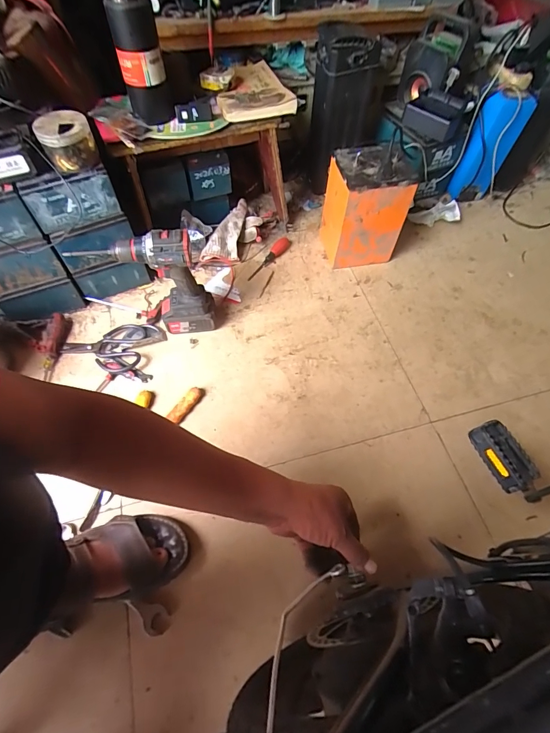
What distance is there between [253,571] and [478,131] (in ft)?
3.774

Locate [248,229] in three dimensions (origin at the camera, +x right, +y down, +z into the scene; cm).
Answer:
(-6.8, -35.7, 95.1)

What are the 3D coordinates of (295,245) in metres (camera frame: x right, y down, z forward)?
(0.056, -0.326, 0.985)

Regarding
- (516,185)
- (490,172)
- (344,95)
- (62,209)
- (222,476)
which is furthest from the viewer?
(516,185)

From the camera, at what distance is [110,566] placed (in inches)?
21.37

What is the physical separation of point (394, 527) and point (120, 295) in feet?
2.500

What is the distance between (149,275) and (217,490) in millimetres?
646

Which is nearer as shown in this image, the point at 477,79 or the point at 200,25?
the point at 200,25

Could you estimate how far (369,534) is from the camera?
2.102 feet

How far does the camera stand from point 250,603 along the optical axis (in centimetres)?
58.2

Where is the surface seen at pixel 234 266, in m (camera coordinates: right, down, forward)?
(-0.103, -0.257, 0.934)

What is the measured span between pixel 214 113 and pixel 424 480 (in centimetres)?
85.2

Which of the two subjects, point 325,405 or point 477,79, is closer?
point 325,405

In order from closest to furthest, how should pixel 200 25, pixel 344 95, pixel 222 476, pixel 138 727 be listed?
pixel 222 476, pixel 138 727, pixel 200 25, pixel 344 95

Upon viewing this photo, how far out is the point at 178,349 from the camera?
81.0 centimetres

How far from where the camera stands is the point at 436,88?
89.4 cm

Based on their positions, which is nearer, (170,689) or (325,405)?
(170,689)

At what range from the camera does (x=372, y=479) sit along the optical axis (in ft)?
2.267

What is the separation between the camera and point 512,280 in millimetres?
942

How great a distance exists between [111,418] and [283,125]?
740mm

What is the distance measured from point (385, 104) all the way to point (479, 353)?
2.533 ft

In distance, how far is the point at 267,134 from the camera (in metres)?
0.800

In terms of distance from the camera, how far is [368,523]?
0.650 meters
